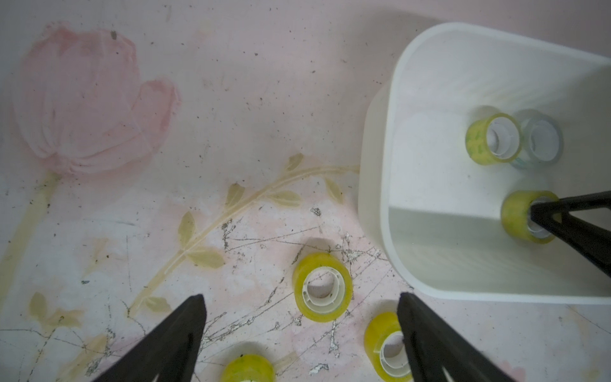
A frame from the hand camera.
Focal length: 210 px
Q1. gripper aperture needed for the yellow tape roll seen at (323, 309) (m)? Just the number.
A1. 0.047

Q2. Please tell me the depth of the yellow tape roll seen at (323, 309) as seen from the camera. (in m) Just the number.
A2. 0.175

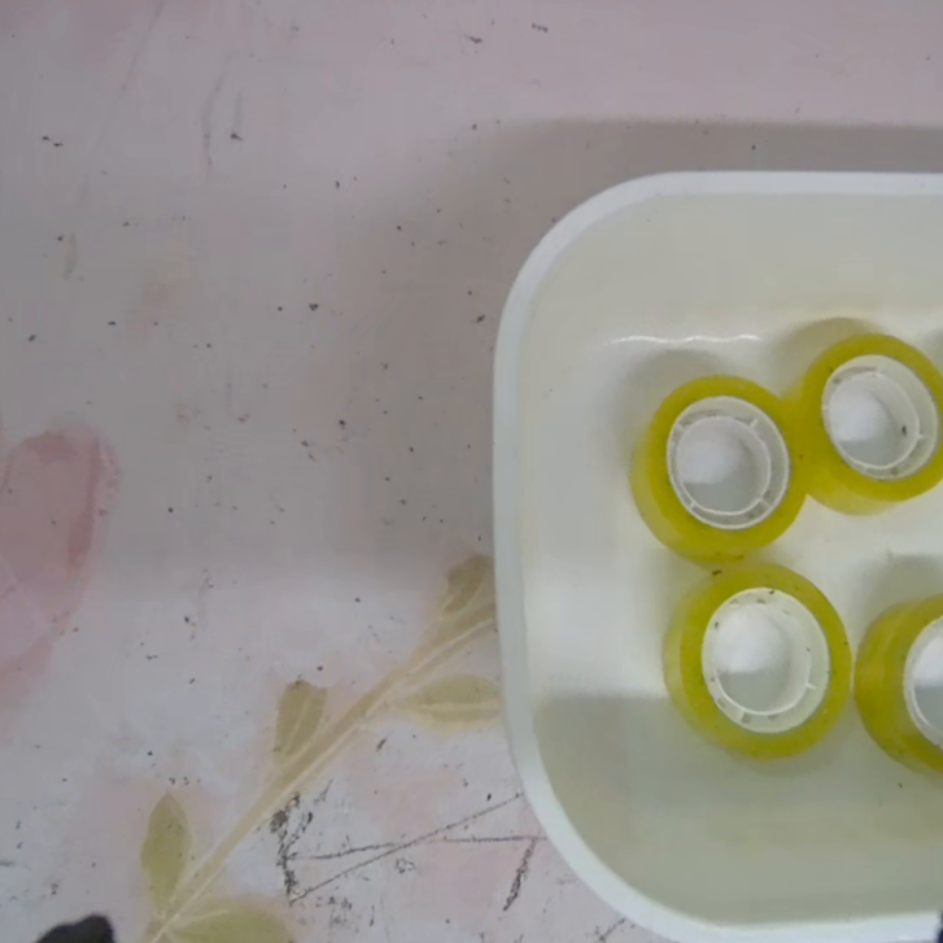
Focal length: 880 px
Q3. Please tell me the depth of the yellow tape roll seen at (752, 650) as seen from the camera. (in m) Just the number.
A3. 0.257

